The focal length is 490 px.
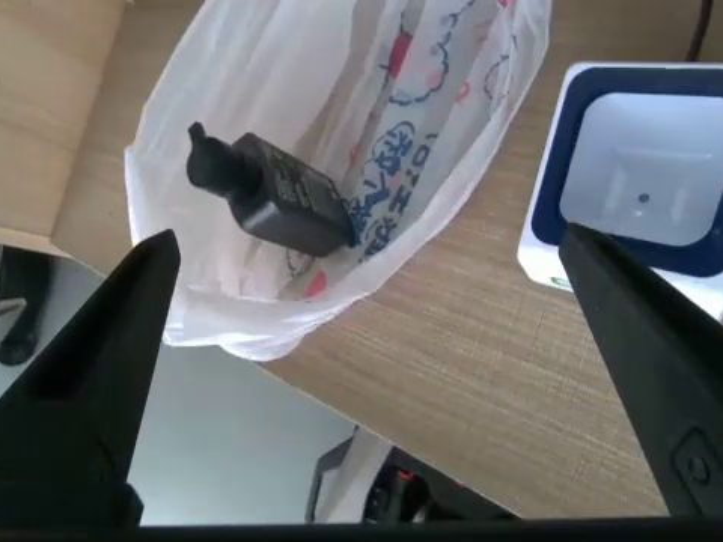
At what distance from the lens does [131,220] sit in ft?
0.977

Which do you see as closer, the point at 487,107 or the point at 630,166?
the point at 630,166

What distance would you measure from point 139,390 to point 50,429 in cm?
2.6

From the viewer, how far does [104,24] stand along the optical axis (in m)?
0.597

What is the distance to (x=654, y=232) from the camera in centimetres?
23.6

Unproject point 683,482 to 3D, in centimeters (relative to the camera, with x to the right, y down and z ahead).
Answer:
(5.2, 3.4, 8.3)

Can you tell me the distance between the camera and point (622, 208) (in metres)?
0.243

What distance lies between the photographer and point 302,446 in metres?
1.240

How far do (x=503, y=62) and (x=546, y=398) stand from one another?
8.76 inches

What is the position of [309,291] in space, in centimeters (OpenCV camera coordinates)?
(-4.0, 1.6, 38.2)

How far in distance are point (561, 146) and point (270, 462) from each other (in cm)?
121.6

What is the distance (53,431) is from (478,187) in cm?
31.3

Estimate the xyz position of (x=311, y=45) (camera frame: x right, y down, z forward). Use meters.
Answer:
(-0.039, -0.175, 0.379)

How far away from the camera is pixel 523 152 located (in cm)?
33.3

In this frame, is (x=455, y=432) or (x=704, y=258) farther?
(x=455, y=432)

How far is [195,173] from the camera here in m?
0.287

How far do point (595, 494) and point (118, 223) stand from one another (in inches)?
20.44

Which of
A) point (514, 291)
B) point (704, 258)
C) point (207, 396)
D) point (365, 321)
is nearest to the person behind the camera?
point (704, 258)

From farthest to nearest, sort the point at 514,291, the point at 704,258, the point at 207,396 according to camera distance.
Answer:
the point at 207,396, the point at 514,291, the point at 704,258

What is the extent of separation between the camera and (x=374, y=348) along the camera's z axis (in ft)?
1.188

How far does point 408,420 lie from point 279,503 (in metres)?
1.057

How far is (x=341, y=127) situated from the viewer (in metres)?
0.400

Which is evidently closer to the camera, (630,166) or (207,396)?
(630,166)
